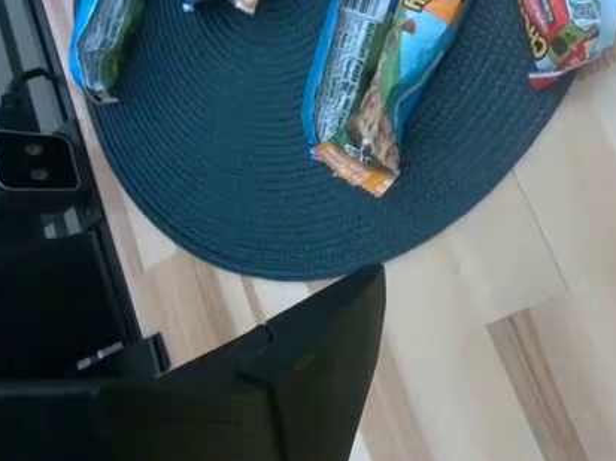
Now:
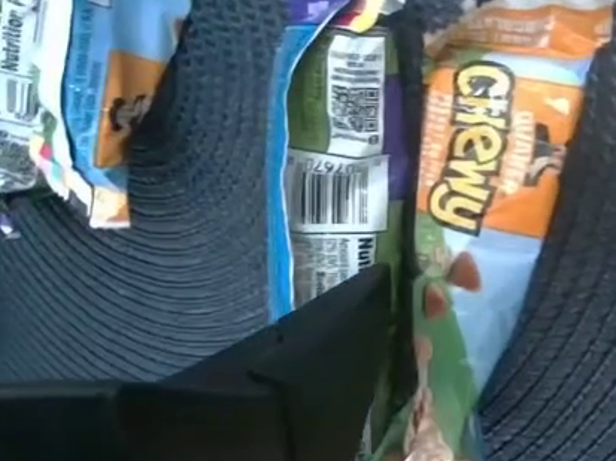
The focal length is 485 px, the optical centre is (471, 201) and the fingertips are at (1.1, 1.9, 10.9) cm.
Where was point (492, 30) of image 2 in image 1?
out of view
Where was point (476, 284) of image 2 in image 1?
[413, 31]
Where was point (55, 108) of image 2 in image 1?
out of view
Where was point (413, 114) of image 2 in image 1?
out of view
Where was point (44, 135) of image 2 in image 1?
out of view
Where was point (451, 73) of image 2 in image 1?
out of view
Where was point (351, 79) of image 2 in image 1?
out of view
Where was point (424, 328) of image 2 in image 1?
[386, 49]
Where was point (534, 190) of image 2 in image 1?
[449, 0]
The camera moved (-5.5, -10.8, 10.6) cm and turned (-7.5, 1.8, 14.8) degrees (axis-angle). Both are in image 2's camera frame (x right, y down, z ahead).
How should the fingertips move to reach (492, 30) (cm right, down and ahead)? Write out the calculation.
Match in image 1: out of view, so can't triangulate
Depth by eye: about 9.6 cm
Right of the camera = (x - centre x) * depth / focal length = (492 - 471) * 9.6 / 485 = 0.4 cm
Down from the camera = (y - centre y) * depth / focal length = (30 - 201) * 9.6 / 485 = -3.4 cm
From the fingertips = (right, down, depth) - fingertips = (0.4, -3.4, 9.6) - (1.1, 1.9, 10.9) = (-0.7, -5.3, -1.3) cm
Is that point where the fingertips would close? no
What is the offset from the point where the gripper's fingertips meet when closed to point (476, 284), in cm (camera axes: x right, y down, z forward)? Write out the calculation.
Match in image 1: (413, 31)
Lens distortion: small
With the camera's turn undone = (413, 31) rotated by (7.5, -1.8, -14.8) degrees = (341, -20)
Parallax in y = -20 - 284 = -304 px
Pixels from centre = -20 - 201 = -221 px
Depth = (focal length * move down - pixels from centre * move ahead) / parallax = (485 * (-10.8) - (-221) * 10.6) / (-304) = (-5238 - (-2342.6)) / (-304) = -2895.4 / (-304) = 9.5 cm
Right of the camera = (x - centre x) * depth / focal length = (476 - 471) * 9.5 / 485 = 0.1 cm
Down from the camera = (y - centre y) * depth / focal length = (284 - 201) * 9.5 / 485 = 1.6 cm
From the fingertips = (right, down, depth) - fingertips = (0.1, 1.6, 9.5) - (1.1, 1.9, 10.9) = (-1.0, -0.3, -1.4) cm
Is that point where the fingertips would close? yes
